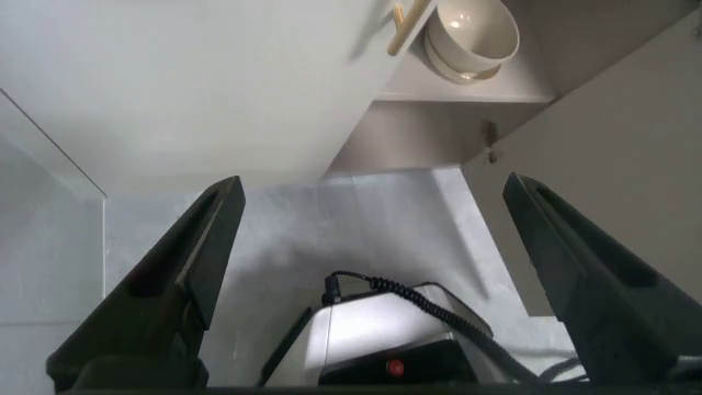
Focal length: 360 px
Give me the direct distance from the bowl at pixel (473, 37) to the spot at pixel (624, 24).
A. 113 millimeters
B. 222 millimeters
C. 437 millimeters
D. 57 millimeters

B.

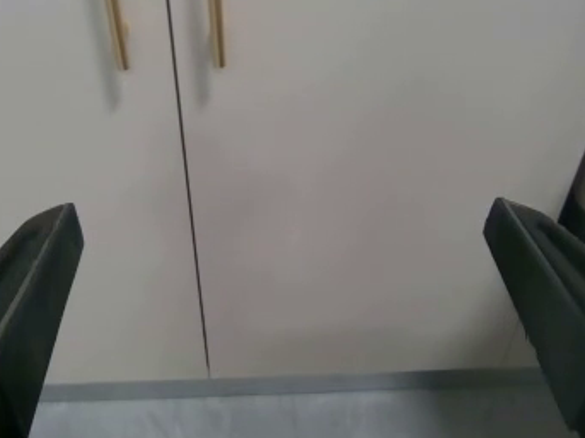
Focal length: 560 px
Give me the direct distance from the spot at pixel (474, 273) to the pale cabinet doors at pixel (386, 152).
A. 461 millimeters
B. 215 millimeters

B.

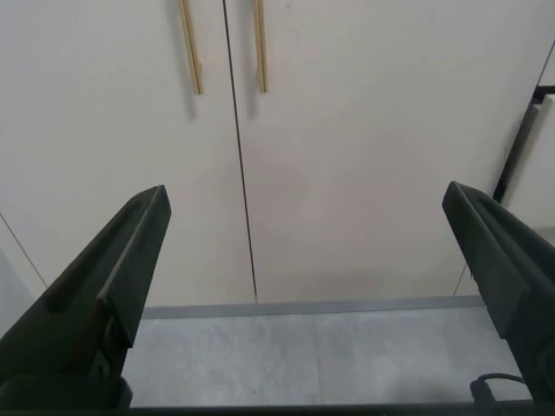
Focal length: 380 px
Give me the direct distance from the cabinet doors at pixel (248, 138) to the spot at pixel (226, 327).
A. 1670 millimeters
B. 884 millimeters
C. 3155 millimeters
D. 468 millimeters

D.

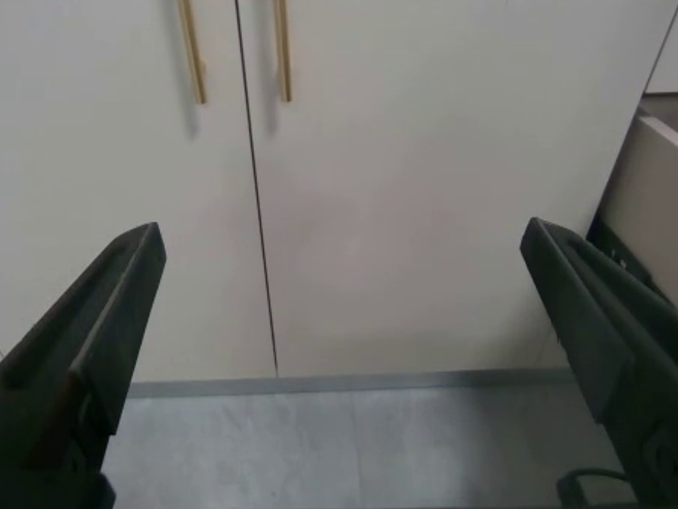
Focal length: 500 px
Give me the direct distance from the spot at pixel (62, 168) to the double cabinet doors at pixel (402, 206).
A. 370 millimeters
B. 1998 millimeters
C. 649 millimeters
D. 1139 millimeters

A.

